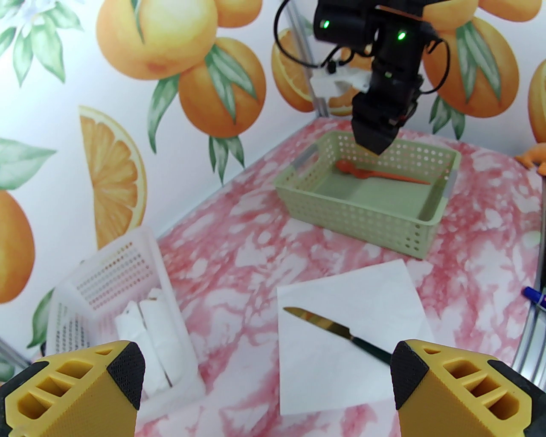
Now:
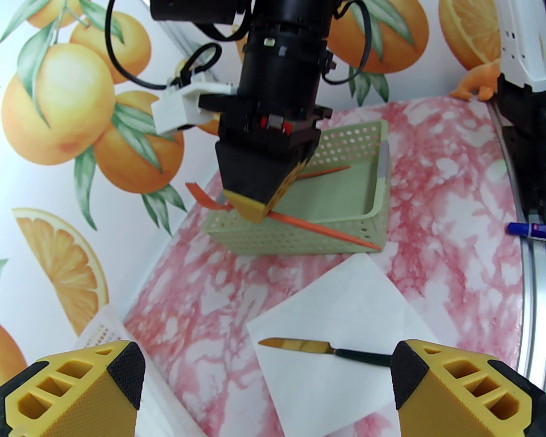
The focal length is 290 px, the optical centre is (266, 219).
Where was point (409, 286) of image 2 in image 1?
[431, 305]
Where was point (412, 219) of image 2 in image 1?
[451, 250]
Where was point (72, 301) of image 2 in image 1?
[106, 211]
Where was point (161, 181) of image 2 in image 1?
[231, 131]
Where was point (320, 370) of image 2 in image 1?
[333, 350]
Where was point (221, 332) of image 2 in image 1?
[249, 288]
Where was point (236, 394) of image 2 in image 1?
[245, 348]
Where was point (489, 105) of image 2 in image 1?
[543, 181]
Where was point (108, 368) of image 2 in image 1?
on the gripper
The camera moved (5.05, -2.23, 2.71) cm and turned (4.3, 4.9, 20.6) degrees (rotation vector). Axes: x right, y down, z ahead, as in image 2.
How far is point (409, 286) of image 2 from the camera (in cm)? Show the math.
In image 1: (431, 305)
Lens distortion: too large to triangulate
Depth ≈ 30.9 cm
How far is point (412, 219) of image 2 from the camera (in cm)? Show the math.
In image 1: (451, 250)
Lens distortion: too large to triangulate
Depth ≈ 36.8 cm
